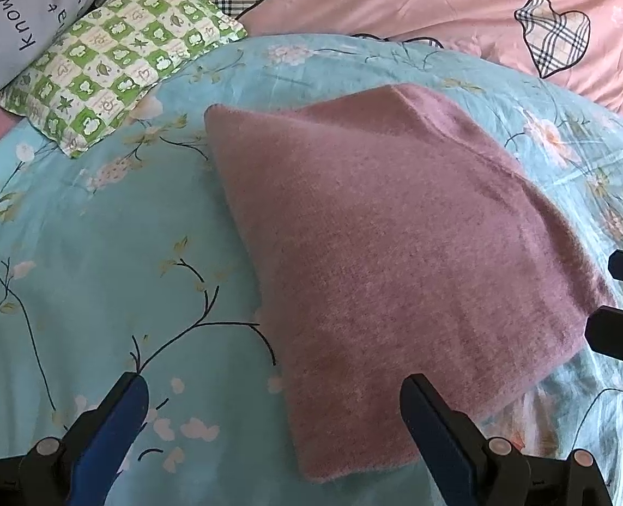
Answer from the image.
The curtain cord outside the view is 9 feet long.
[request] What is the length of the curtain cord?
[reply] The curtain cord is 9 feet long.
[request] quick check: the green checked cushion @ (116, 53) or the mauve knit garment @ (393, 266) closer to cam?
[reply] The mauve knit garment.
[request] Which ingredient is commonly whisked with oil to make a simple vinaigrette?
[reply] Vinegar
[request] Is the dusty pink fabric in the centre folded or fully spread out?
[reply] The dusty pink fabric appears to be folded.
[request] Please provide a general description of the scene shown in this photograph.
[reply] A dusty pink piece of soft fabric lies on light blue bedding printed with branches and blossoms. A green and white checked cushion, part of a grey item with lettering, and pink fabric with checked heart shapes appear towards the top. Dark gripper parts are visible along the lower and right edges.
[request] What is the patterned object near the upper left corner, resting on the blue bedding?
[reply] It is a green and white checked cushion.
